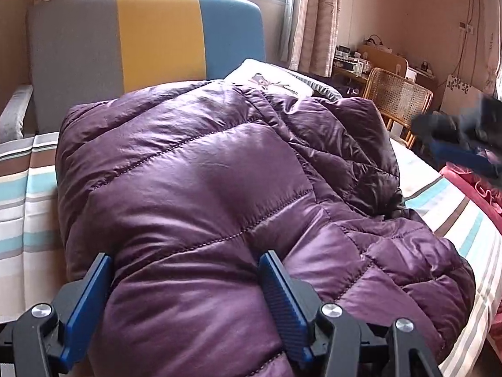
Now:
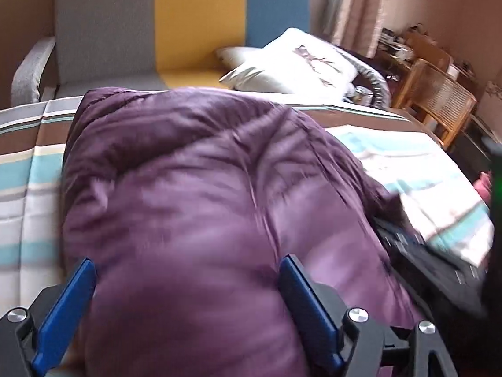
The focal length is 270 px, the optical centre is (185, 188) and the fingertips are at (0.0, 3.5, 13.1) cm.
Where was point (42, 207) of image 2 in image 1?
[40, 210]
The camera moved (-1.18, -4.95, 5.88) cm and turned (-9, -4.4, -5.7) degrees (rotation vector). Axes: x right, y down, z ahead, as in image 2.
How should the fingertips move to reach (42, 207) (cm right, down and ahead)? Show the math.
Same point in image 1: (40, 210)
Lens distortion: large, but it mostly cancels out here
Corrected for the turn = (40, 210) rotated by (9, 4.4, 5.7) degrees = (66, 154)
Parallax in y = 154 - 207 = -53 px
Pixels from centre = 154 - 188 = -34 px
Depth = (focal length * move down - pixels from centre * move ahead) / parallax = (270 * (-4.95) - (-34) * 5.88) / (-53) = (-1336.5 - (-199.92)) / (-53) = -1136.58 / (-53) = 21.4 cm
Right of the camera ≈ -12.5 cm
Down from the camera ≈ 1.8 cm
Offset = (right, down, depth) - fingertips = (-12.5, 1.8, 21.4) - (0.0, 3.5, 13.1) = (-12.5, -1.7, 8.3) cm
Between the fingers? no
